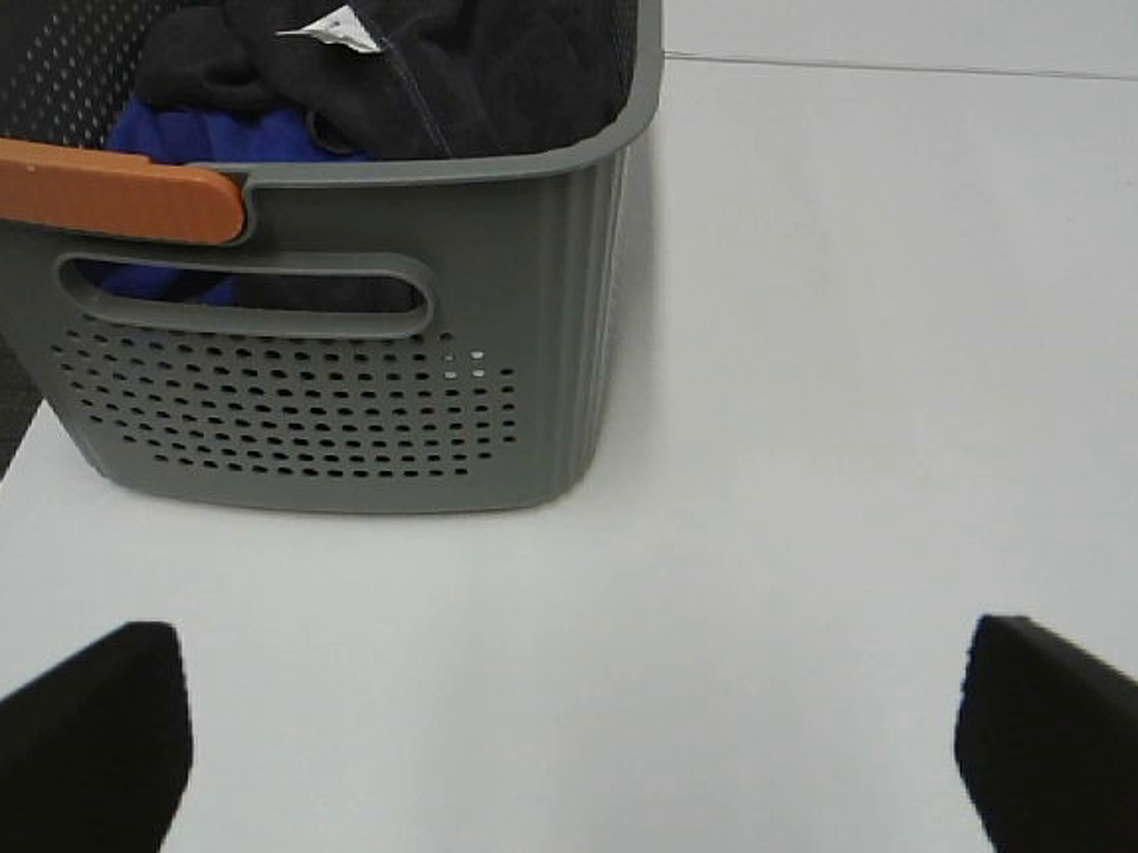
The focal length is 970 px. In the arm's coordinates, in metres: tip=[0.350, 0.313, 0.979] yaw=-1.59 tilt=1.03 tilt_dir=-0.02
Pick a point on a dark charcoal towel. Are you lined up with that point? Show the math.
Dark charcoal towel: pixel (466, 70)
Spot straight below the gripper: below the picture
Gap right in the picture ≈ -0.050 m
Gap up in the picture ≈ 0.380 m
Picture right, in the arm's axes = (cos(yaw), sin(yaw)) = (cos(-1.59), sin(-1.59)) = (-0.019, -1.000)
Picture up, in the arm's axes = (-sin(yaw), cos(yaw)) = (1.000, -0.019)
Move = gap right * picture right + gap up * picture up = -0.050 * (-0.019, -1.000) + 0.380 * (1.000, -0.019) = (0.381, 0.043) m
Target = tip + move = (0.350, 0.313) + (0.381, 0.043) = (0.731, 0.356) m
Length of the move = sqrt(0.381^2 + 0.043^2) = 0.383 m
Lined up (within 0.02 m)? 0.383 >= 0.02, so no
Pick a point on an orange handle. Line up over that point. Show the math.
Orange handle: pixel (88, 194)
Spot straight below the gripper: below the picture
Gap right in the picture ≈ -0.137 m
Gap up in the picture ≈ 0.175 m
Picture right, in the arm's axes = (cos(yaw), sin(yaw)) = (cos(-1.59), sin(-1.59)) = (-0.019, -1.000)
Picture up, in the arm's axes = (-sin(yaw), cos(yaw)) = (1.000, -0.019)
Move = gap right * picture right + gap up * picture up = -0.137 * (-0.019, -1.000) + 0.175 * (1.000, -0.019) = (0.178, 0.134) m
Target = tip + move = (0.350, 0.313) + (0.178, 0.134) = (0.528, 0.447) m
Length of the move = sqrt(0.178^2 + 0.134^2) = 0.223 m
Lined up before the move (within 0.02 m)? 0.223 >= 0.02, so no
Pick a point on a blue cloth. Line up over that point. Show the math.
Blue cloth: pixel (214, 143)
Spot straight below the gripper: below the picture
Gap right in the picture ≈ -0.158 m
Gap up in the picture ≈ 0.320 m
Picture right, in the arm's axes = (cos(yaw), sin(yaw)) = (cos(-1.59), sin(-1.59)) = (-0.019, -1.000)
Picture up, in the arm's axes = (-sin(yaw), cos(yaw)) = (1.000, -0.019)
Move = gap right * picture right + gap up * picture up = -0.158 * (-0.019, -1.000) + 0.320 * (1.000, -0.019) = (0.323, 0.152) m
Target = tip + move = (0.350, 0.313) + (0.323, 0.152) = (0.673, 0.465) m
Length of the move = sqrt(0.323^2 + 0.152^2) = 0.357 m
Lined up before the move (within 0.02 m)? 0.357 >= 0.02, so no
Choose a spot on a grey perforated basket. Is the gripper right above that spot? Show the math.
Grey perforated basket: pixel (373, 396)
Spot straight below the gripper: below the picture
Gap right in the picture ≈ -0.072 m
Gap up in the picture ≈ 0.184 m
Picture right, in the arm's axes = (cos(yaw), sin(yaw)) = (cos(-1.59), sin(-1.59)) = (-0.019, -1.000)
Picture up, in the arm's axes = (-sin(yaw), cos(yaw)) = (1.000, -0.019)
Move = gap right * picture right + gap up * picture up = -0.072 * (-0.019, -1.000) + 0.184 * (1.000, -0.019) = (0.185, 0.069) m
Target = tip + move = (0.350, 0.313) + (0.185, 0.069) = (0.535, 0.382) m
Length of the move = sqrt(0.185^2 + 0.069^2) = 0.197 m
Lined up (within 0.02 m)? 0.197 >= 0.02, so no
